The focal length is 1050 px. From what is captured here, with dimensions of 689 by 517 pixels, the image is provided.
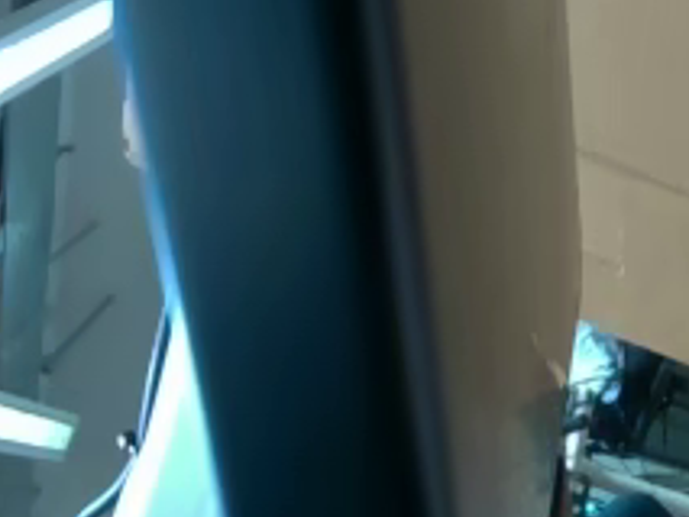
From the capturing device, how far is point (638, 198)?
2.838 feet

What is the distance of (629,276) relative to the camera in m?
0.901

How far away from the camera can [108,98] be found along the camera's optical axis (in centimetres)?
527.5

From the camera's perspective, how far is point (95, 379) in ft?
18.829

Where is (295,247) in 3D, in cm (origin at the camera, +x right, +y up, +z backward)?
(-0.2, 0.0, -4.9)

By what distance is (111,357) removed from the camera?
5727 millimetres

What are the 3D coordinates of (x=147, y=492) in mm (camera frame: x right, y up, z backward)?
(-49, -61, -284)

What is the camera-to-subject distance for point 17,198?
197.02 inches

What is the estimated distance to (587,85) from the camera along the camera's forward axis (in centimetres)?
84.0

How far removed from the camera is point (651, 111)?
2.722ft

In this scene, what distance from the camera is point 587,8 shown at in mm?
813

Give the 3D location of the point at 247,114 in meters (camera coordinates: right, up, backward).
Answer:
(-0.004, 0.006, -0.048)

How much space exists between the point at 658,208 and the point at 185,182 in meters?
0.859
